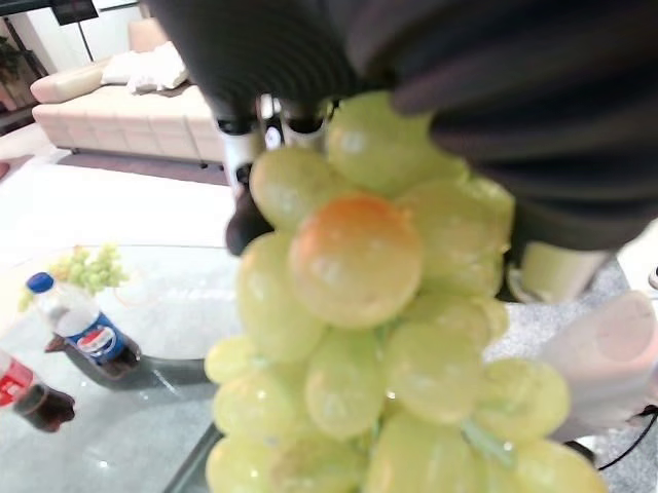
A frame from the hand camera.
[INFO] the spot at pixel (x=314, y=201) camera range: 7.7 centimetres.
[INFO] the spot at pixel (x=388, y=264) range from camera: 6.0 centimetres.
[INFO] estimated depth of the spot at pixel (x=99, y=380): 56.7 centimetres.
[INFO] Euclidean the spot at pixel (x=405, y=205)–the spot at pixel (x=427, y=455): 5.6 centimetres.
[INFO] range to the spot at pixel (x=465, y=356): 7.0 centimetres.
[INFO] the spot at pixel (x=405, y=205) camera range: 7.3 centimetres.
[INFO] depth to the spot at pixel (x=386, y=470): 7.1 centimetres.
